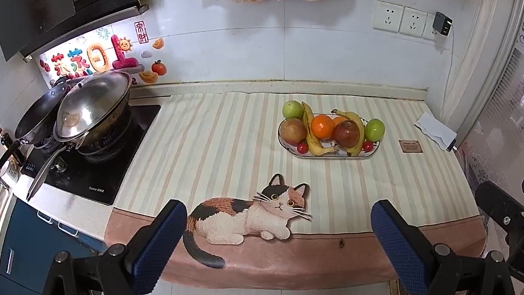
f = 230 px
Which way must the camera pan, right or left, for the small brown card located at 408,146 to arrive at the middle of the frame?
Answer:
right
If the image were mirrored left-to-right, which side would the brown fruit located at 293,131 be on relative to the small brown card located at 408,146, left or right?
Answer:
right
